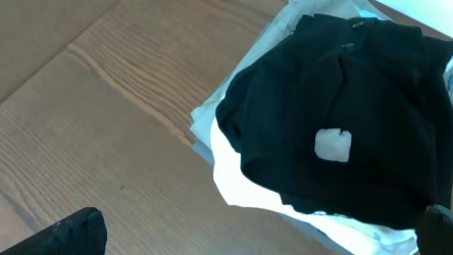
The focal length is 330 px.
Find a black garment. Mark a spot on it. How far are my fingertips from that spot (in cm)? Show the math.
Where the fingertips would meet: pixel (259, 223), depth ~ 9.5 cm
Black garment: pixel (347, 77), depth ~ 28.6 cm
Forward = object depth - fingertip depth = 28.6 - 9.5 = 19.1 cm
Right of the fingertips ~ 7.4 cm
Down from the fingertips ~ -5.9 cm
Straight-line distance = sqrt(forward**2 + right**2 + down**2) = sqrt(19.1**2 + 7.4**2 + (-5.9)**2) = 21.3 cm
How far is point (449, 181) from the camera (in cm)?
29.6
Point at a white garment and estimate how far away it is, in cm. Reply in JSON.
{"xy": [384, 245], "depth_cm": 30.2}
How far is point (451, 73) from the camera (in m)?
0.389
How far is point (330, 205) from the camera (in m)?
0.273
